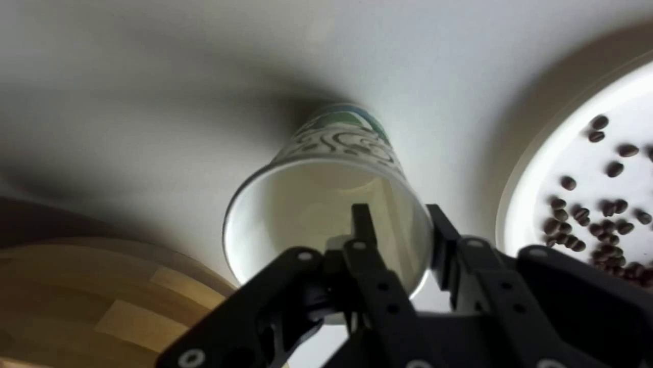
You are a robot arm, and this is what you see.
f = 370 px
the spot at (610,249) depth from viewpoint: 283 millimetres
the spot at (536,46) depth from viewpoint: 217 millimetres
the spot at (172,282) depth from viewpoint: 203 millimetres
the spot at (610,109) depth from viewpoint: 229 millimetres
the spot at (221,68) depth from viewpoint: 227 millimetres
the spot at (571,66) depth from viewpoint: 222 millimetres
